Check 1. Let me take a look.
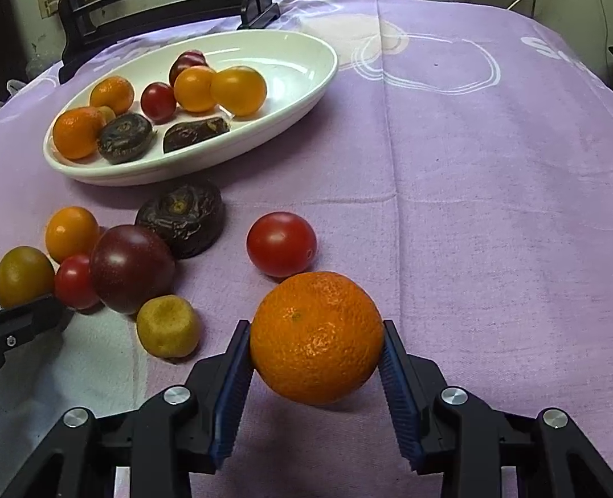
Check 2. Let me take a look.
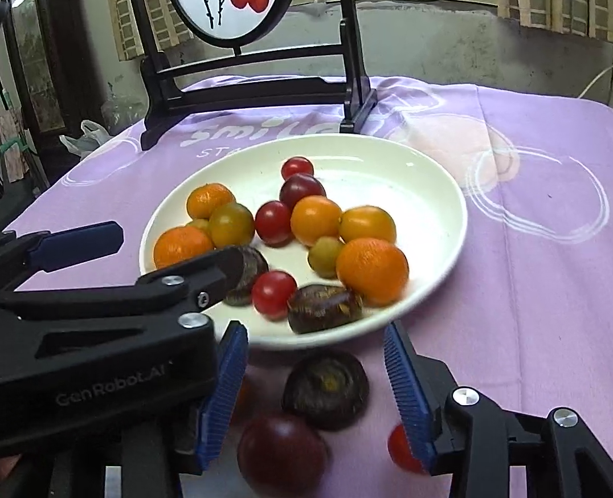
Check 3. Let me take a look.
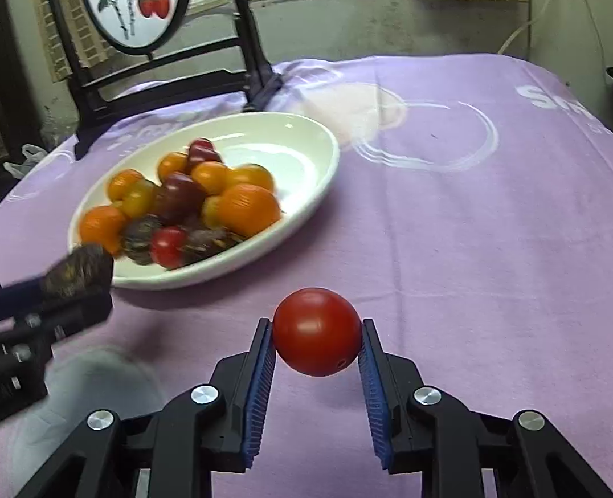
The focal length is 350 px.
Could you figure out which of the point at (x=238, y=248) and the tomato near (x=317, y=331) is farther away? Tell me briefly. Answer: Probably the point at (x=238, y=248).
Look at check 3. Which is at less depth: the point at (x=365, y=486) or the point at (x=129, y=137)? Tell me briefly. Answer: The point at (x=365, y=486) is in front.
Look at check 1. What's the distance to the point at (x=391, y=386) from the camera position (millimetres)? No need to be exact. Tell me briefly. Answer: It's about 91 millimetres away.
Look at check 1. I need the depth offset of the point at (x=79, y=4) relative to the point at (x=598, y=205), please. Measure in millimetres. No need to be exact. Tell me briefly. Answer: That's about 244 millimetres.
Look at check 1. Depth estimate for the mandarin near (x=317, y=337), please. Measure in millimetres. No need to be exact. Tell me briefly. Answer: I'd estimate 96 millimetres.
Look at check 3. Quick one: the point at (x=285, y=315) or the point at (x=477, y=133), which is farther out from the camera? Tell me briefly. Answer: The point at (x=477, y=133) is the more distant one.
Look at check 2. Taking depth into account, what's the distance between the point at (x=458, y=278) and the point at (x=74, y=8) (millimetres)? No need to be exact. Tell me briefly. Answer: My estimate is 1767 millimetres.
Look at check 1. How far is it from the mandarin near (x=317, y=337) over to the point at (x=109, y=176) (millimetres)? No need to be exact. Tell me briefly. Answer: That's roughly 155 millimetres.
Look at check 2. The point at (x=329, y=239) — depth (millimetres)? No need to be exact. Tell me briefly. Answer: Around 233 millimetres.
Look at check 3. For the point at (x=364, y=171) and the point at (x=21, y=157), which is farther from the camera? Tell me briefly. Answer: I think the point at (x=21, y=157).
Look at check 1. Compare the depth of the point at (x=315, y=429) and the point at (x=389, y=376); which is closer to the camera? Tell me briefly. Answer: The closer one is the point at (x=389, y=376).
